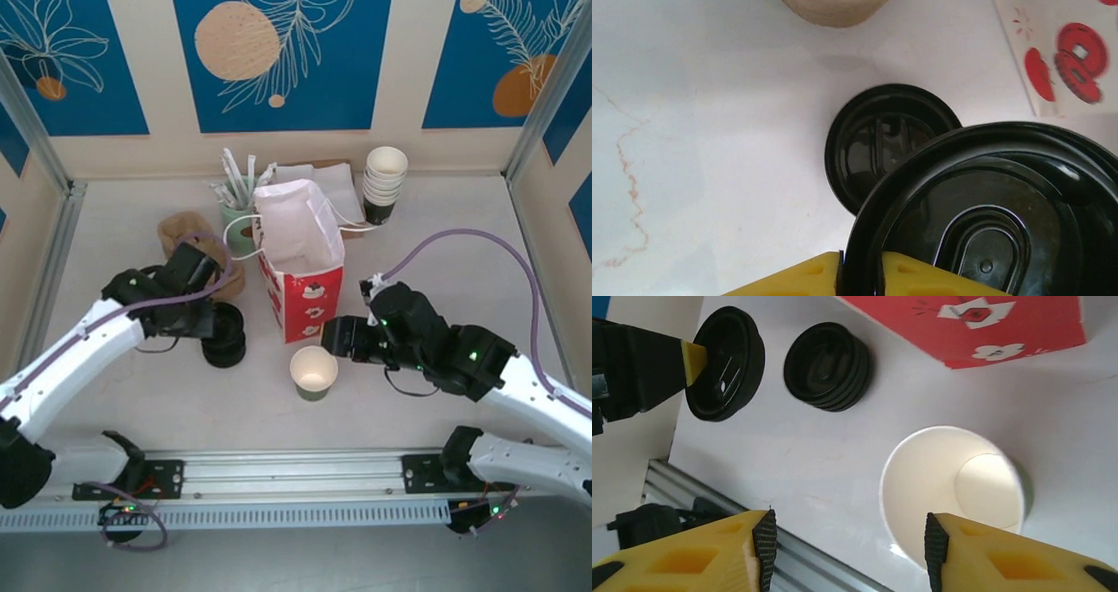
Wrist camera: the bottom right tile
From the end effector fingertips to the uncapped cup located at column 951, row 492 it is 22.5 centimetres.
